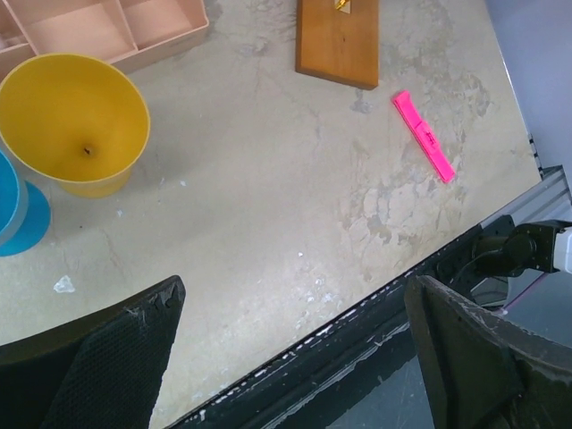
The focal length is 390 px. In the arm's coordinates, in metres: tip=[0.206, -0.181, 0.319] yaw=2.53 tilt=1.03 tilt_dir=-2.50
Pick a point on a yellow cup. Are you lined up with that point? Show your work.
Yellow cup: pixel (71, 112)
Going straight down, the gripper lands at: (183, 270)
Offset right in the picture: about -0.103 m
Offset up in the picture: about 0.123 m
Picture right, in the arm's axes = (cos(yaw), sin(yaw)) = (cos(2.53), sin(2.53)) = (-0.819, 0.574)
Picture up, in the arm's axes = (-sin(yaw), cos(yaw)) = (-0.574, -0.819)
Move = offset right * picture right + offset up * picture up = -0.103 * (-0.819, 0.574) + 0.123 * (-0.574, -0.819) = (0.014, -0.160) m
Target = tip + move = (0.206, -0.181) + (0.014, -0.160) = (0.220, -0.341) m
Distance to move = sqrt(0.014^2 + (-0.160)^2) = 0.161 m
Lined up (within 0.02 m)? 0.161 >= 0.02, so no
